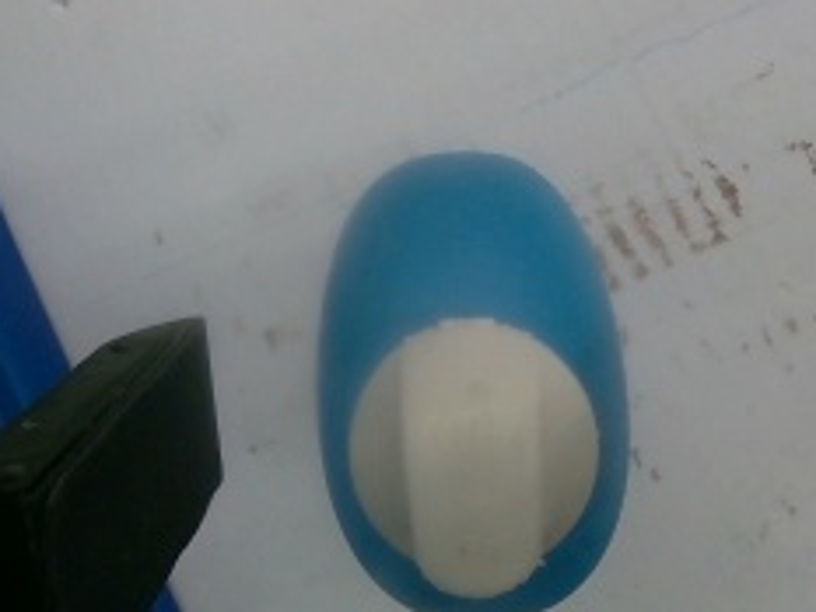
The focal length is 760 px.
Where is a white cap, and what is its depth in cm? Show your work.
Position in the image: (474, 421)
Opposite edges: (381, 364), (563, 533)
Apparent size = √((563 - 381)² + (533 - 364)²) = 248 px
Physical size ≈ 3.2 cm
Depth = focal length × physical size / apparent size = 760 × 3.2 / 248 = 9.8 cm
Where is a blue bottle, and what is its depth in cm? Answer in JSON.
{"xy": [471, 347], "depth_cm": 10.0}
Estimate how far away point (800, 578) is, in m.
0.28
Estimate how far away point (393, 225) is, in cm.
12.9
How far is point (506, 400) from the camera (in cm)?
9.4
